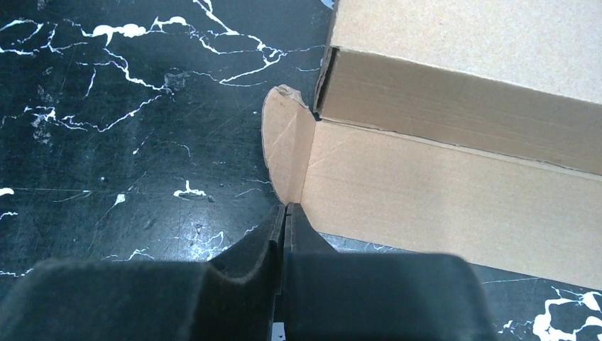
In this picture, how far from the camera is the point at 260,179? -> 16.2 cm
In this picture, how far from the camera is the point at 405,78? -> 12.0 cm
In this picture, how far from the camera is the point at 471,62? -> 11.1 cm
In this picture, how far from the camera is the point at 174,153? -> 16.2 cm
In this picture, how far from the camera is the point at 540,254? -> 16.1 cm
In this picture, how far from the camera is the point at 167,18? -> 17.9 cm
